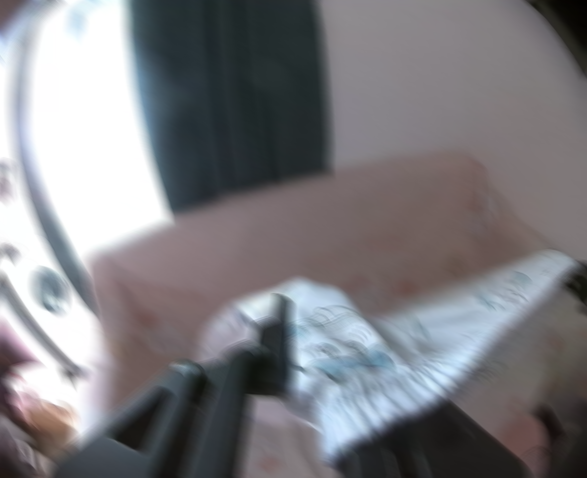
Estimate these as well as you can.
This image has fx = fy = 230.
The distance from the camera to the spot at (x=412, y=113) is 46.6 cm.
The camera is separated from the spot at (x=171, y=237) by 49.0 cm.
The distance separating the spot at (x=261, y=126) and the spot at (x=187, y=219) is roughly 26.9 cm.
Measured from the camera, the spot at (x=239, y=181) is 49.3 cm away.
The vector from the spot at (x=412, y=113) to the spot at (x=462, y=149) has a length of 23.8 cm.
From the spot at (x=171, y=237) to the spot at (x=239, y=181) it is 21.5 cm.
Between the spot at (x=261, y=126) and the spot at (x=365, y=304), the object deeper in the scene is the spot at (x=365, y=304).
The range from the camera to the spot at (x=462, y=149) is 52.3 cm.
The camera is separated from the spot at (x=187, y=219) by 48.5 cm.
